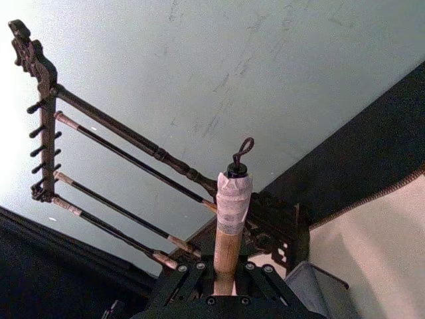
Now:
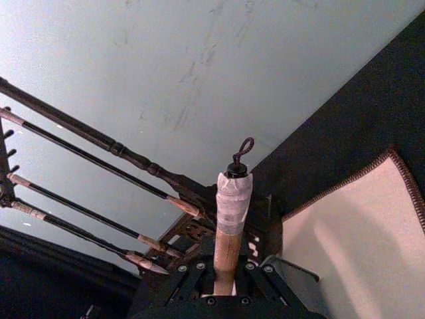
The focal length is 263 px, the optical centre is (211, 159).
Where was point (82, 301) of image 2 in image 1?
[100, 297]
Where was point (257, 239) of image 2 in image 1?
[285, 245]
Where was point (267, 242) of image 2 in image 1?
[295, 249]
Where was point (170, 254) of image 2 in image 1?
[197, 255]
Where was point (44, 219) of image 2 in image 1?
[81, 215]
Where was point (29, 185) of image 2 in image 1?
[72, 182]
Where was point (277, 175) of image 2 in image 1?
[303, 185]
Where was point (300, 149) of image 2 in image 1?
[328, 160]
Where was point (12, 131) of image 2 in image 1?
[60, 133]
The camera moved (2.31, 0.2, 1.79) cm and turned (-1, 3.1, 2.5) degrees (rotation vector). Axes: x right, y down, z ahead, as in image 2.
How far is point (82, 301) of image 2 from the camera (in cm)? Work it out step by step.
In image 1: (100, 297)
Lens distortion: small
Corrected for the turn = (100, 297) rotated by (1, -3.1, -2.5) degrees = (90, 300)
Parallax in x = 90 - 82 = 8 px, too small to triangulate
Depth by eye ≈ 96.3 cm
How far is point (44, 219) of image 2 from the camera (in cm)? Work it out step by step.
In image 1: (81, 215)
Lens distortion: small
Corrected for the turn = (81, 215) rotated by (1, -3.1, -2.5) degrees = (66, 218)
Parallax in x = 66 - 44 = 22 px
Pixels from centre = 66 - 211 = -145 px
Depth = (focal length · move right - pixels from centre · move ahead) / parallax = (263 · 2.31 - (-145) · 1.79) / 22 = (607.53 - (-259.55)) / 22 = 867.08 / 22 = 39.4 cm
